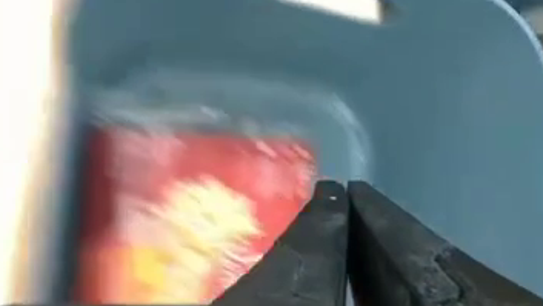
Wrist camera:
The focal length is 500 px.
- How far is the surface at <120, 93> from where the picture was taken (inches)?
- About 9.4 inches
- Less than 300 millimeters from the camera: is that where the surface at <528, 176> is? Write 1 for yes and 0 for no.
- 1
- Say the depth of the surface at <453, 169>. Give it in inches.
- About 9.2 inches
